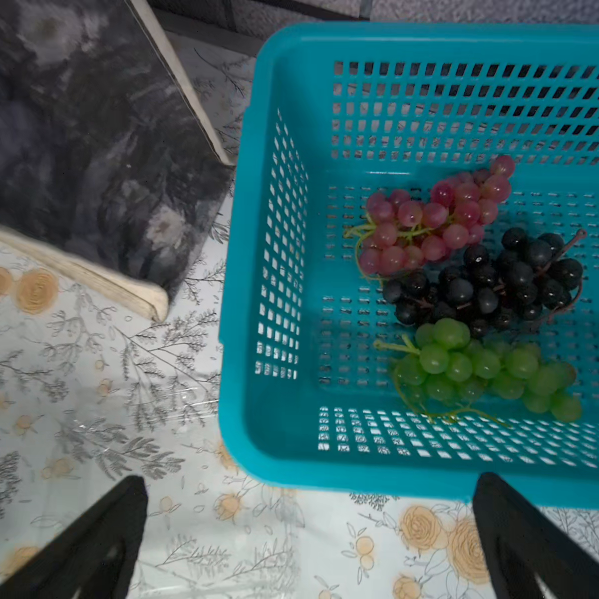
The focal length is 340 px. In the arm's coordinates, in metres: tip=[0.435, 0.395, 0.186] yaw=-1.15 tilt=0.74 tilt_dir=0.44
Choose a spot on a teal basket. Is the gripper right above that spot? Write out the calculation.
Teal basket: at (340, 467)
Spot straight below the gripper: (310, 456)
Gap right in the picture ≈ 0.015 m
Gap up in the picture ≈ -0.004 m
Picture right, in the arm's axes = (cos(yaw), sin(yaw)) = (cos(-1.15), sin(-1.15)) = (0.408, -0.913)
Picture up, in the arm's axes = (-sin(yaw), cos(yaw)) = (0.913, 0.408)
Move = gap right · picture right + gap up · picture up = 0.015 · (0.408, -0.913) + (-0.004) · (0.913, 0.408) = (0.002, -0.015) m
New position = tip + move = (0.435, 0.395) + (0.002, -0.015) = (0.437, 0.380) m
Distance to move = √(0.002² + (-0.015)²) = 0.015 m
Lined up (within 0.02 m)? 0.015 < 0.02, so yes
